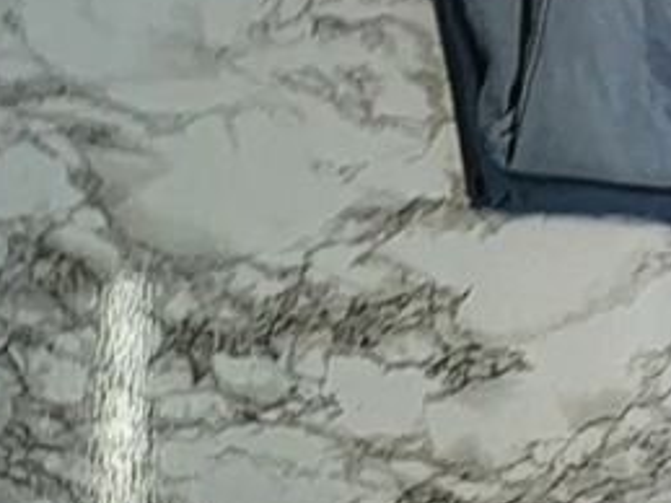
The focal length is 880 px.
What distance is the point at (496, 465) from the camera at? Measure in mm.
~455 mm
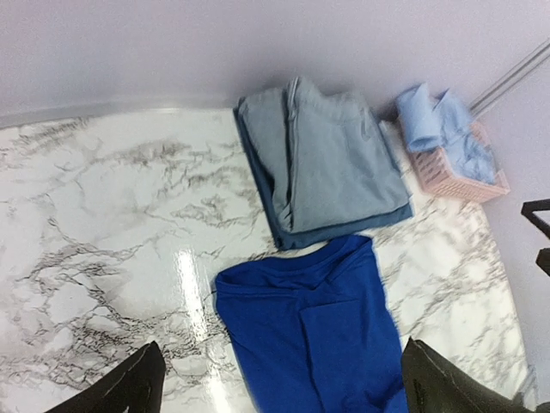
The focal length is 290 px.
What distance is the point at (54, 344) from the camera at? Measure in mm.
~215 mm
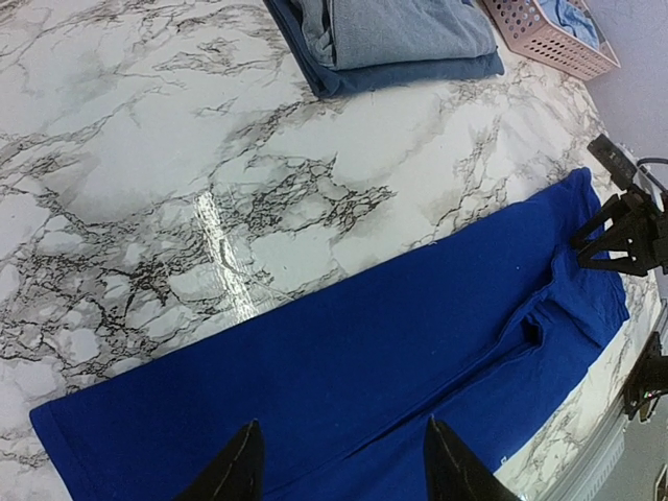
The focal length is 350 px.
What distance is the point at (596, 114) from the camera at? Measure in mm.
~506 mm
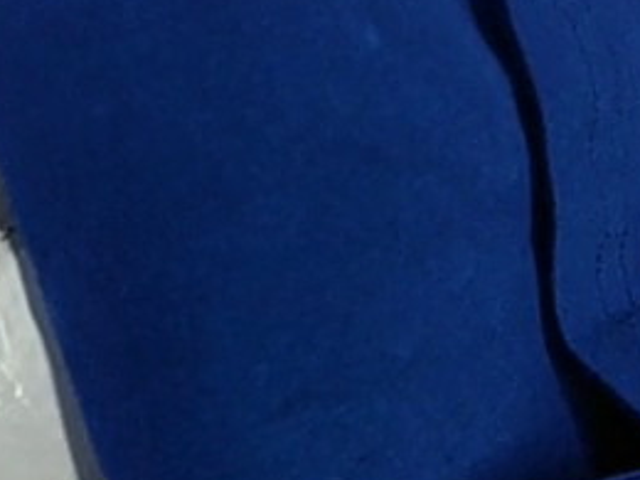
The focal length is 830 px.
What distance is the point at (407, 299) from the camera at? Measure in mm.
~106 mm
